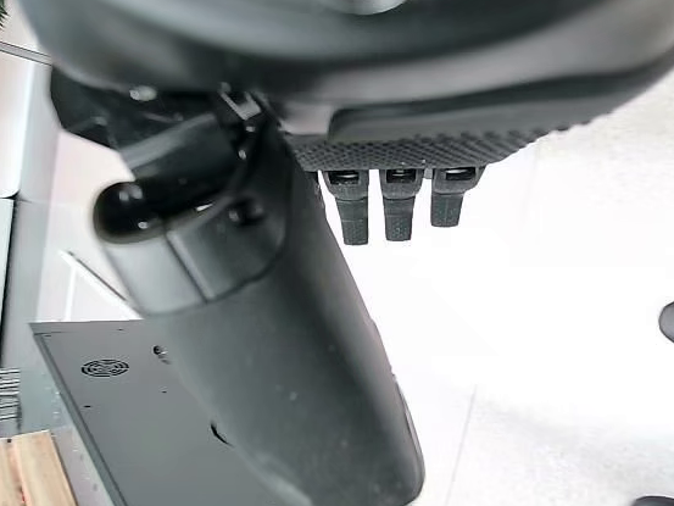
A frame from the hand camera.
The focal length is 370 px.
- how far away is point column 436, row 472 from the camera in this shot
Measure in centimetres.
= 62.7
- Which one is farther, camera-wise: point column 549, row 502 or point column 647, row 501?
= point column 549, row 502
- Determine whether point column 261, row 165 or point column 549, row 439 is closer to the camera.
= point column 261, row 165
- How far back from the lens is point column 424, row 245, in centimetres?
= 63.9
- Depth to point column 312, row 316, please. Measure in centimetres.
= 6.7
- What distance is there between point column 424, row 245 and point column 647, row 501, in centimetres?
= 47.5
